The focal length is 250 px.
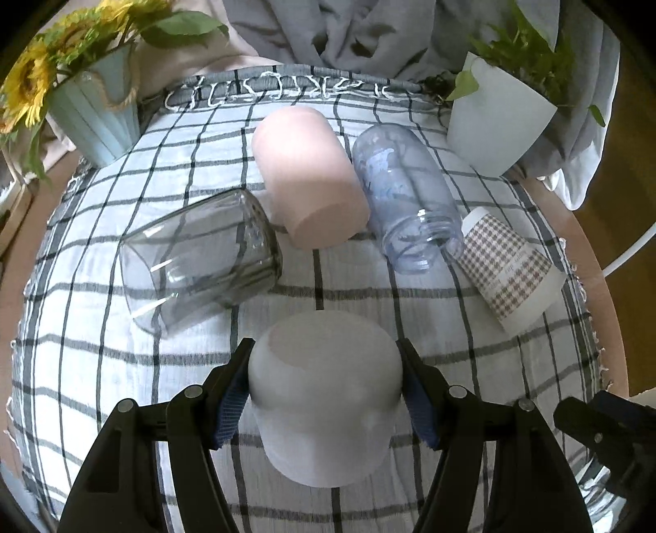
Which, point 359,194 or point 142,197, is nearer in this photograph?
point 359,194

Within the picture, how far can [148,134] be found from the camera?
0.863ft

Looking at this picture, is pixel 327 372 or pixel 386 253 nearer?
pixel 327 372

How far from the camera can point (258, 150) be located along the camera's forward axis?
0.176m

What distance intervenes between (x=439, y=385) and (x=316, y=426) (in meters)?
0.046

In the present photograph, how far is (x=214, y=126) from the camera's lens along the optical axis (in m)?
0.270

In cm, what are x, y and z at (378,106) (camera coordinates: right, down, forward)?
(8.5, -27.2, 32.5)

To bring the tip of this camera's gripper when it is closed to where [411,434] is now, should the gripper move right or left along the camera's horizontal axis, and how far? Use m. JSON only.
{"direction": "right", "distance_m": 0.056}

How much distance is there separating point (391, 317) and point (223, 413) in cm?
13.1

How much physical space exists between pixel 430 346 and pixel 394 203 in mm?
102

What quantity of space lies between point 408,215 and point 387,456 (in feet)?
0.504

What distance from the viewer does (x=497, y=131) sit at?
220 mm

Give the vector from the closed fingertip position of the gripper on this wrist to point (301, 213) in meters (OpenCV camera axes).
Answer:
(-0.014, -0.074, 0.017)

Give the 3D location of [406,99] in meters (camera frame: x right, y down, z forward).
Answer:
(0.139, -0.303, 0.331)

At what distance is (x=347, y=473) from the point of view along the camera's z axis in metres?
0.080

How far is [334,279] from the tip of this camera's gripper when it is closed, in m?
0.061

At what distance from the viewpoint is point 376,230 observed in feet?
0.573

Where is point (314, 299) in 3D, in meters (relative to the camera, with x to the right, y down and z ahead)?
(-0.007, 0.014, 0.173)

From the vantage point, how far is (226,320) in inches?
6.29

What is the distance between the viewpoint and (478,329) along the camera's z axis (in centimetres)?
17.3

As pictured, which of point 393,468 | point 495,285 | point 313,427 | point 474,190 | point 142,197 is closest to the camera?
point 313,427

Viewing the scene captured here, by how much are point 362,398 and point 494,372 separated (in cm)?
14.8

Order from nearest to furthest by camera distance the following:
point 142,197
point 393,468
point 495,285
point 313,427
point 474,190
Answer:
point 313,427 → point 393,468 → point 495,285 → point 142,197 → point 474,190

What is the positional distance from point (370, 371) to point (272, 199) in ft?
0.435

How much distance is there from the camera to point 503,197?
10.23 inches

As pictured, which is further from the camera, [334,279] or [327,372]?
[334,279]

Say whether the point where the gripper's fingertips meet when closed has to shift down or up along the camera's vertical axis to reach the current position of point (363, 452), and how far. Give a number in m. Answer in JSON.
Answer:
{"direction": "down", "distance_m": 0.032}
